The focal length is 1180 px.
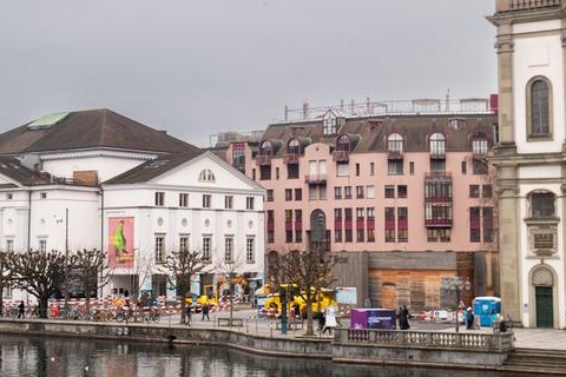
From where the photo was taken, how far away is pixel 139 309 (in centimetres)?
7460

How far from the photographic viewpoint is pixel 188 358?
184ft

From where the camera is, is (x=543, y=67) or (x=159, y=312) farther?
(x=159, y=312)

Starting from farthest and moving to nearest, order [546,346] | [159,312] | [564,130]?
[159,312] > [564,130] > [546,346]

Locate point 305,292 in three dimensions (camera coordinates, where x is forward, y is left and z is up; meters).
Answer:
(60.73, -1.18, -5.34)

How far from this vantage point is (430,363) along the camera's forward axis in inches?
1983

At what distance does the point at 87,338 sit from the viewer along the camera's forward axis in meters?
66.3

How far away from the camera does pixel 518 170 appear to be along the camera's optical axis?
59752 millimetres

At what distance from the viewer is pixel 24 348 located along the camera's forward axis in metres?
61.8

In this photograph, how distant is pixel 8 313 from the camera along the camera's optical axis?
7577cm

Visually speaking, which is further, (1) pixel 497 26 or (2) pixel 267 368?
(1) pixel 497 26

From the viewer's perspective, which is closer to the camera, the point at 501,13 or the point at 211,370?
the point at 211,370

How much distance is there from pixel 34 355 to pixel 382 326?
17026 mm

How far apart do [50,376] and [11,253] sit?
30415 millimetres

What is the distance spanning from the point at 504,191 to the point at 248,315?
2177 cm

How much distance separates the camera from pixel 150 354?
192ft

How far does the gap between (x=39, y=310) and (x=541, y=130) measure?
112 ft

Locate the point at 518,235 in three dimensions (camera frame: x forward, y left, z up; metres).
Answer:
(59.62, -11.86, -2.35)

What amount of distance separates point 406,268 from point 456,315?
17.0 metres

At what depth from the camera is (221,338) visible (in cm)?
6071

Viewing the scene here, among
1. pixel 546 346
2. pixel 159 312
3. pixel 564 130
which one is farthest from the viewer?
pixel 159 312

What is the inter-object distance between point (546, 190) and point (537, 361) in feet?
42.7

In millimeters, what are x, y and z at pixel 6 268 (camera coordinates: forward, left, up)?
(78675, 18358, -5277)
